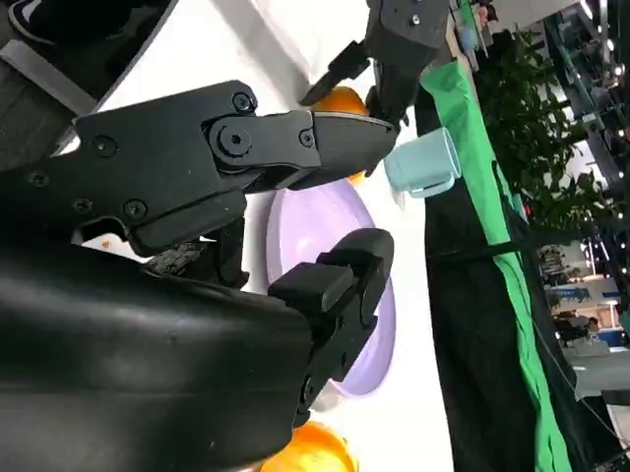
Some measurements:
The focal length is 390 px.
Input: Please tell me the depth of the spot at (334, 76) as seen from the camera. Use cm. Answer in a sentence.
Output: The camera is 33.6 cm from the spot at (334, 76).
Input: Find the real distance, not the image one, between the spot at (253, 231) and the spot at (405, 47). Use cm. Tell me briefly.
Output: Roughly 16.7 cm.
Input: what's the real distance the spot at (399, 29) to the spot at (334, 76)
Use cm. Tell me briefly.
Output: Roughly 8.6 cm in a straight line.
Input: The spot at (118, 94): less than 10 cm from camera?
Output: no
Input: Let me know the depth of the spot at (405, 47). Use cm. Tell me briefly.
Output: 26.9 cm, roughly.
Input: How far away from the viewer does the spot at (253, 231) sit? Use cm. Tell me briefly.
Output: Roughly 26.4 cm from the viewpoint.
